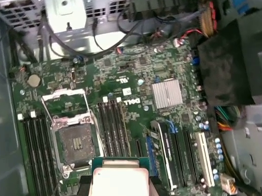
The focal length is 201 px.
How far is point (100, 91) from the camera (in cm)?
33.1
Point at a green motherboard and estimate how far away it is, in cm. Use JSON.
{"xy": [140, 78], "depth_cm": 33.1}
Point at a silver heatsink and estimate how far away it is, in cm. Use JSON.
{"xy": [166, 93], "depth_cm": 32.6}
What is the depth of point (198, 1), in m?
0.263
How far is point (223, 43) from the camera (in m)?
0.251
